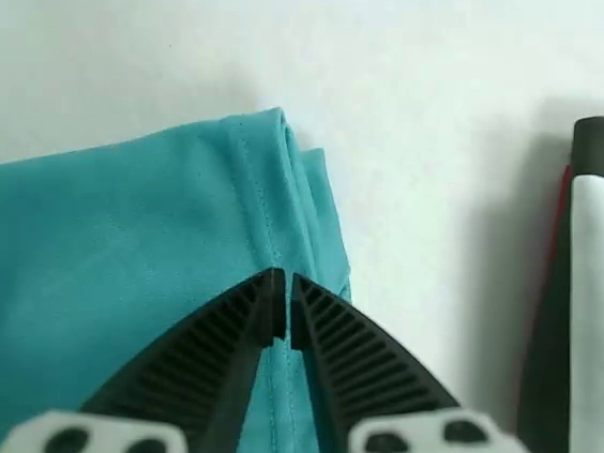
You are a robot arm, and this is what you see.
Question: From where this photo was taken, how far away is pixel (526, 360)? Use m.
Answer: 0.173 meters

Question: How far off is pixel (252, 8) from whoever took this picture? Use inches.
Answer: 7.0 inches

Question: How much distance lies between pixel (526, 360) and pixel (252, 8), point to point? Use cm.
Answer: 16.2 centimeters

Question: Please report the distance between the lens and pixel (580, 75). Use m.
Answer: 0.178 meters

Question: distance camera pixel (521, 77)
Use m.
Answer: 0.179 meters

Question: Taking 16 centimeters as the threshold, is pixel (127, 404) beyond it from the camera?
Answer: No

